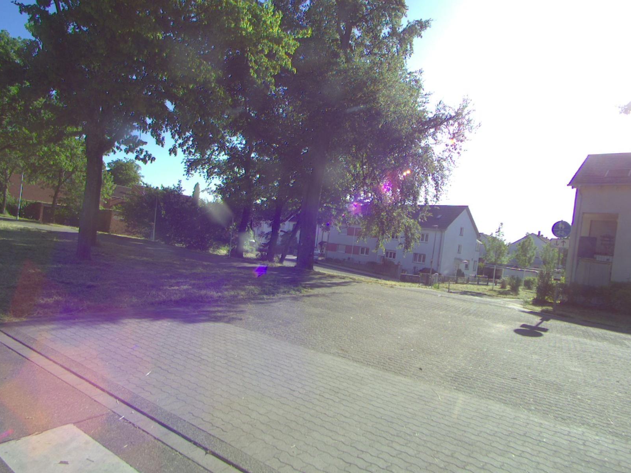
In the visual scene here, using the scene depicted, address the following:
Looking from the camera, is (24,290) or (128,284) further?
(128,284)

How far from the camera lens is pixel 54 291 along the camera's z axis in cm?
639

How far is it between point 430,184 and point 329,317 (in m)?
16.1

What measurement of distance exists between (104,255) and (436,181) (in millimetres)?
16678

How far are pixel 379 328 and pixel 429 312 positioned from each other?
3.34 meters

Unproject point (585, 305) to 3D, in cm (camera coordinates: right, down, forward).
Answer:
(1453, 360, 2178)

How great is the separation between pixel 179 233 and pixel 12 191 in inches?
1241

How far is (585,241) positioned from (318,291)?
20.0 metres

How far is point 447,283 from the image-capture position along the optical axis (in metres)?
39.9

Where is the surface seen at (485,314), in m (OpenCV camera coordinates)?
(4.97, 2.21, 11.66)

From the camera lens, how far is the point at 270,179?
2338cm

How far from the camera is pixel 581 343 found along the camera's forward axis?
28.9 feet

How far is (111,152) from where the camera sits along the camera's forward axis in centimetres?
1211

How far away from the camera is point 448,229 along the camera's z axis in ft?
164

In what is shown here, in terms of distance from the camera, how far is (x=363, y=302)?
10.8 meters

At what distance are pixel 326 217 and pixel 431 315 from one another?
18445 mm

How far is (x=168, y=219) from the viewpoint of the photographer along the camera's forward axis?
2852 cm

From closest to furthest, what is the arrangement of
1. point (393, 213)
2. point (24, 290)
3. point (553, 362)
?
point (24, 290) → point (553, 362) → point (393, 213)

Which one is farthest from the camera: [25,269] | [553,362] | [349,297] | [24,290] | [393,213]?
[393,213]

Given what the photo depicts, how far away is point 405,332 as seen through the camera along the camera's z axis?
7.70m

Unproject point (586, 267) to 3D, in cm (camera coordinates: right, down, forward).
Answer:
(1598, 181, 2390)

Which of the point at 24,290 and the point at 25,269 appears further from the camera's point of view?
the point at 25,269

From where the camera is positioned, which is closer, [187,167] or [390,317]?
[390,317]
